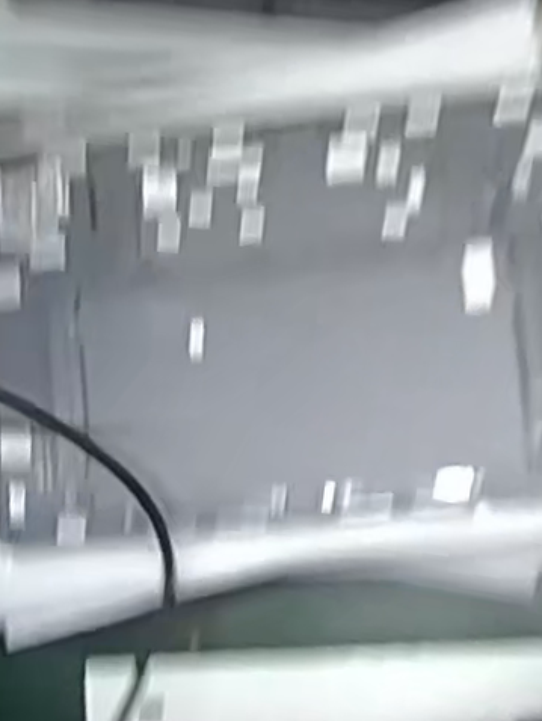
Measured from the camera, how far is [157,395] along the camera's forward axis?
0.421 metres

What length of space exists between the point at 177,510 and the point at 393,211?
5.91 inches

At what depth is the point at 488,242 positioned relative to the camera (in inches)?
16.47

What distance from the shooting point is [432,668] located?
43.9 centimetres

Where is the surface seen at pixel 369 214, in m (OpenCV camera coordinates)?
(0.041, -0.059, 0.426)

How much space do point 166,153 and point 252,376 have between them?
0.330ft

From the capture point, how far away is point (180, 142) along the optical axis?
439 mm

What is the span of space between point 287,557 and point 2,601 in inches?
4.75

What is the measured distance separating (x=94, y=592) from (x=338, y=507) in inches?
4.13

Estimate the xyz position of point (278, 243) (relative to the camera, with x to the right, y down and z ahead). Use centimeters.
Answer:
(0.3, -4.7, 43.0)

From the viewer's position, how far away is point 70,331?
16.95 inches

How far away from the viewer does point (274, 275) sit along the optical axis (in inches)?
16.86

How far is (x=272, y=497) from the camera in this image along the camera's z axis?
405 mm

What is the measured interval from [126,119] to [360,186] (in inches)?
4.02

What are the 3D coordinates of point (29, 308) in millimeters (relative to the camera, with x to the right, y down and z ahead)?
(-100, -21, 434)

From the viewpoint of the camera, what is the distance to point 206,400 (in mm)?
419

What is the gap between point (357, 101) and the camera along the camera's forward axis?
43.2cm

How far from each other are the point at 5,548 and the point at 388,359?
0.571 ft
